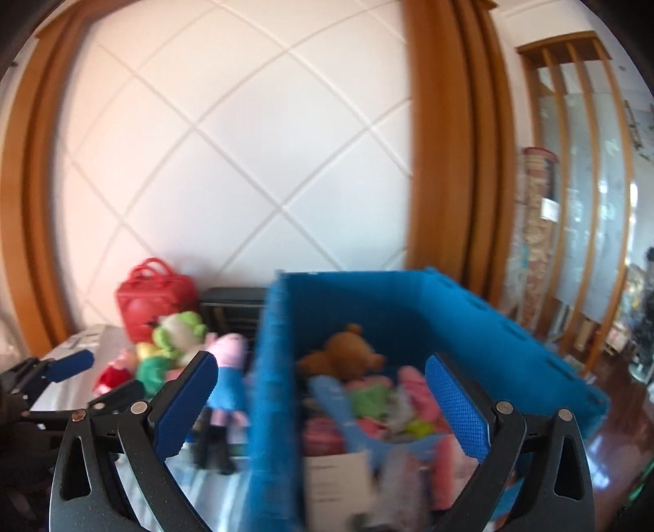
distance from camera to pixel column 428, row 291: 59.0 centimetres
range delta pixel column 443, row 103 minus pixel column 444, row 315: 11.6 centimetres
pixel column 301, row 198 camera depth: 78.2 centimetres
range to pixel column 505, row 322: 33.7 centimetres
sensor-to-pixel column 162, row 307 distance: 62.3 centimetres
